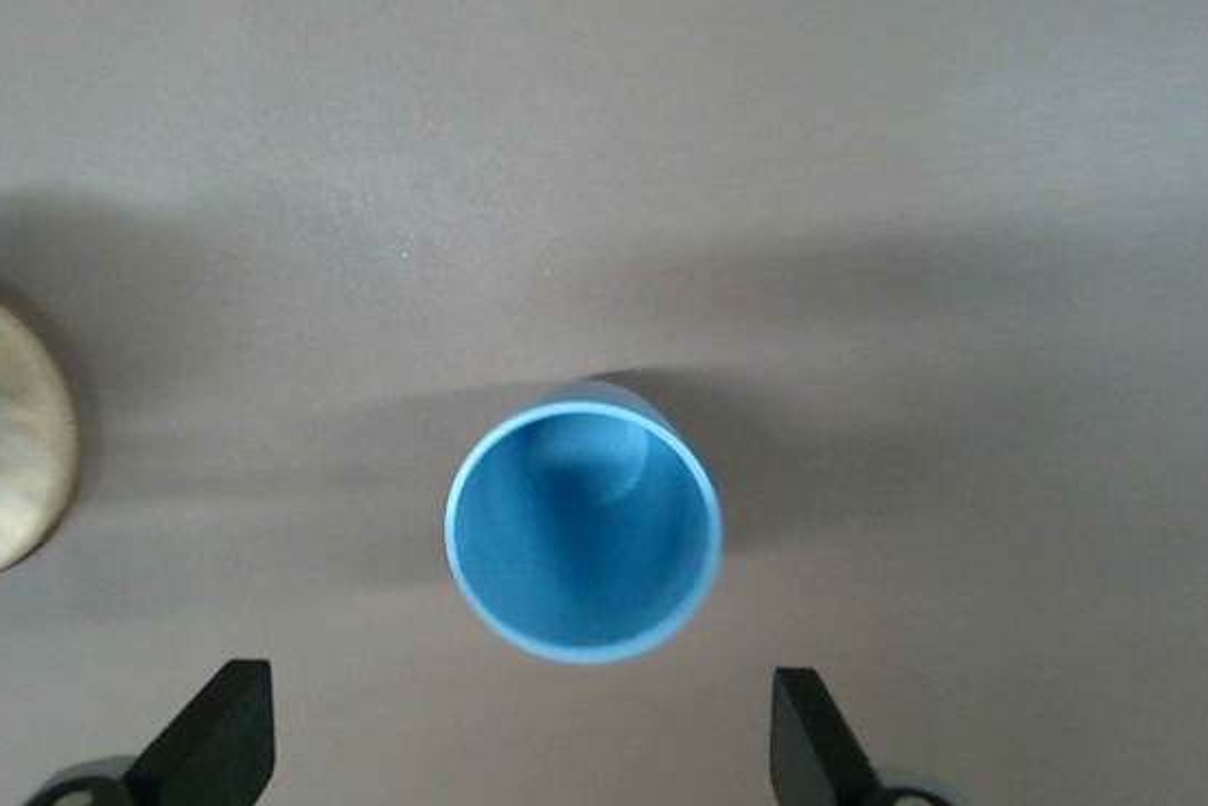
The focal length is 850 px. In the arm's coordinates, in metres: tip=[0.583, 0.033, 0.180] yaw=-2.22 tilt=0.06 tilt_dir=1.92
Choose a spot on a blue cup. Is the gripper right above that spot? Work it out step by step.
Blue cup: pixel (583, 515)
Where the gripper would land: (567, 484)
Gap right in the picture: about 0.007 m
Gap up in the picture: about -0.011 m
Picture right, in the arm's axes = (cos(yaw), sin(yaw)) = (cos(-2.22), sin(-2.22)) = (-0.605, -0.797)
Picture up, in the arm's axes = (-sin(yaw), cos(yaw)) = (0.797, -0.605)
Move = gap right * picture right + gap up * picture up = 0.007 * (-0.605, -0.797) + (-0.011) * (0.797, -0.605) = (-0.013, 0.001) m
New position = tip + move = (0.583, 0.033) + (-0.013, 0.001) = (0.570, 0.034) m
Distance to move = sqrt((-0.013)^2 + 0.001^2) = 0.013 m
Lined up (within 0.02 m)? 0.013 < 0.02, so yes
